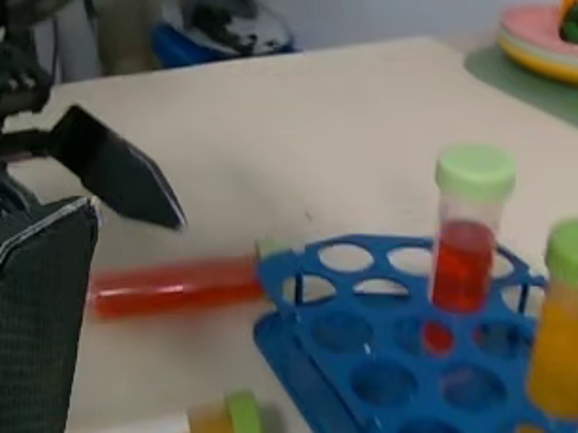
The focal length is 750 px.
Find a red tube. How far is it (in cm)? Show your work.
Pixel: (176, 285)
Opposite edges: (173, 264), (180, 313)
Size in the image = sqrt((180 - 173)**2 + (313 - 264)**2) = 49 px
Actual size ~ 2.7 cm
Depth = focal length * actual size / size in the image = 750 * 2.7 / 49 = 41.3 cm
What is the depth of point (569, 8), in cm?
75.4
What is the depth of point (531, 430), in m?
0.286
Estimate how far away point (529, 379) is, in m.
0.299
